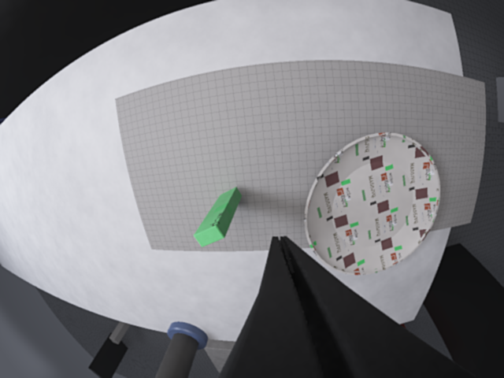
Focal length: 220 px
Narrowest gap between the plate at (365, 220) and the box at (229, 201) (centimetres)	7.6 cm
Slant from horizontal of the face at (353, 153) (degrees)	26 deg
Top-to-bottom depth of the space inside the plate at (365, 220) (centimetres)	1.8 cm
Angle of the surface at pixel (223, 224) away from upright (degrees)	0 deg
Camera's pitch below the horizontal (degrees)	69 deg
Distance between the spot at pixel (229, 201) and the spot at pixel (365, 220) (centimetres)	18.0 cm
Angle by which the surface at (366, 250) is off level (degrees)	17 deg
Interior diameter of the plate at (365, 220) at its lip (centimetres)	19.2 cm
